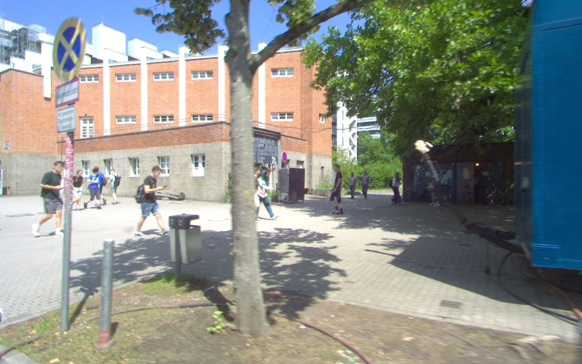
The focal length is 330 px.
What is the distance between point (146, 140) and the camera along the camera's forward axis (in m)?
21.0

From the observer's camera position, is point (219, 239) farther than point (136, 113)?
No

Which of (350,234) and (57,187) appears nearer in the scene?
(350,234)

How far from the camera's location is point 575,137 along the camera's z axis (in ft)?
10.00

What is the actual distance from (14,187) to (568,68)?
31584mm

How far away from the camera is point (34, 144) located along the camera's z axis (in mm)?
25627

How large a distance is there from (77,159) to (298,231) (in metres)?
23.8

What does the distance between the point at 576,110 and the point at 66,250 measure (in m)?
8.70

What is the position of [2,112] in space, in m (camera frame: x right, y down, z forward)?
(-23.24, -5.35, 26.76)

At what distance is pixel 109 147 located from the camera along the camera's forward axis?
23.2 m

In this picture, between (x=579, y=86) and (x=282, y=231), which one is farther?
(x=282, y=231)

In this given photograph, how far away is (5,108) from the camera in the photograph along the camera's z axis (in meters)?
25.3

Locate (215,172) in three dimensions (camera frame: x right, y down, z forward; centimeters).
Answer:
(-407, -49, 1789)

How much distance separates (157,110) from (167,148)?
881 cm

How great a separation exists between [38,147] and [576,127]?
3195 centimetres

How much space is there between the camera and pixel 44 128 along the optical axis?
26.2 m

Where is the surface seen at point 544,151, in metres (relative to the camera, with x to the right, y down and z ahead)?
(2.44, -0.28, 3.15)

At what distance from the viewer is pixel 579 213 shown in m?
3.02

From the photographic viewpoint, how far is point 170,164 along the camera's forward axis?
19656 mm

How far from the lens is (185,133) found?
1911 cm

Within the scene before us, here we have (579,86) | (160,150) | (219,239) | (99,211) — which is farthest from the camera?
(160,150)

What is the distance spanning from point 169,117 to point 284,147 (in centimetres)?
1088

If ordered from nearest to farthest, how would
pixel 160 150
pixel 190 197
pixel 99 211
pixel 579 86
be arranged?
pixel 579 86 → pixel 99 211 → pixel 190 197 → pixel 160 150
